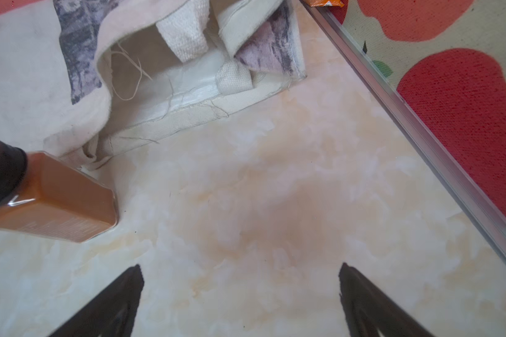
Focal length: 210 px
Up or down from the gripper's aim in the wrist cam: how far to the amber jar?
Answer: up 1.0 centimetres
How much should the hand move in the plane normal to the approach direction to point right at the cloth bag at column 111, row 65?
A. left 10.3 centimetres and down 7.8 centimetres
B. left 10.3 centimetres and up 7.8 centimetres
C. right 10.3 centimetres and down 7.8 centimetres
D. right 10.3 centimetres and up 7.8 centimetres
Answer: B.
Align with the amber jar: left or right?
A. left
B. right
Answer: A.
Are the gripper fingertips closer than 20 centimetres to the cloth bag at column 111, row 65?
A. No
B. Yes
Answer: B.
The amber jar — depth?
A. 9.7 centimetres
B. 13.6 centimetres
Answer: B.
